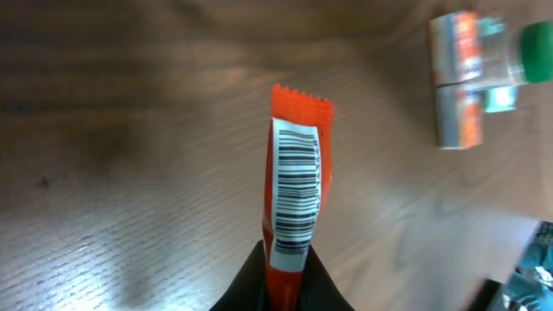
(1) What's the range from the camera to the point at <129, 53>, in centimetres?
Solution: Around 14.8 centimetres.
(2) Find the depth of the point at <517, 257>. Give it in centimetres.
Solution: Maybe 54.9 centimetres.
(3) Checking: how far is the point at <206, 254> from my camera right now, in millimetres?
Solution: 176 millimetres, roughly.
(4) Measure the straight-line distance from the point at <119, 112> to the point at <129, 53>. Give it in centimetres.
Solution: ~3.2 centimetres
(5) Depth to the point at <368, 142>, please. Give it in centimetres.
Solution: The camera is 26.9 centimetres from the point at <368, 142>.
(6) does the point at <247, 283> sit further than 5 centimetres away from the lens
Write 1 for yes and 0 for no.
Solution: 1
